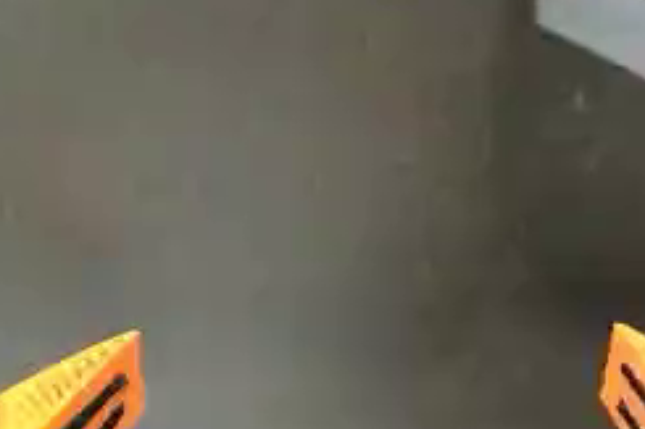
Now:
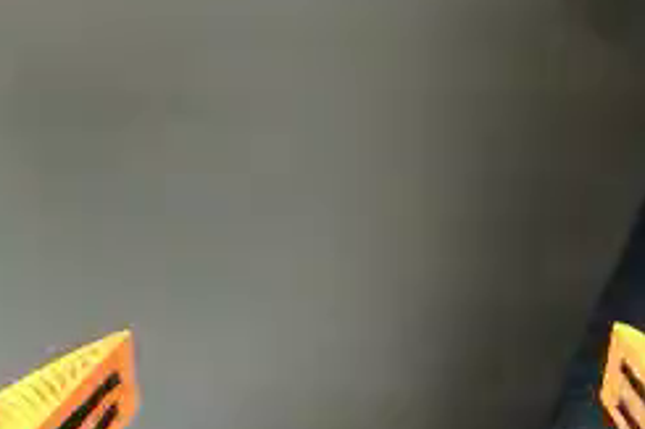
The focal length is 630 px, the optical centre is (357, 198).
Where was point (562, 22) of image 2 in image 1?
[512, 329]
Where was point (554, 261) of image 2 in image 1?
out of view
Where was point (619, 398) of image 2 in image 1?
on the gripper
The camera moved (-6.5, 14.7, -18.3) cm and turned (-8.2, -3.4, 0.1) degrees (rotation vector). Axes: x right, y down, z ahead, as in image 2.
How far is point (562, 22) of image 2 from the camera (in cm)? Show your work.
In image 1: (512, 329)
Lens distortion: small
Without the rotation = (512, 329) rotated by (8.2, 3.4, -0.1) degrees = (549, 238)
Parallax in y = 238 − 22 = 216 px
Pixels from centre = 238 − 198 = 40 px
Depth = (focal length × move down − pixels from centre × move ahead) / parallax = (630 × 14.7 − 40 × (-18.3)) / 216 = (9261 − (-732)) / 216 = 9993 / 216 = 46.3 cm
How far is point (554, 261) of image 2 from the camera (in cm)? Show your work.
In image 1: out of view, so can't triangulate
Estimated depth ≈ 66.8 cm
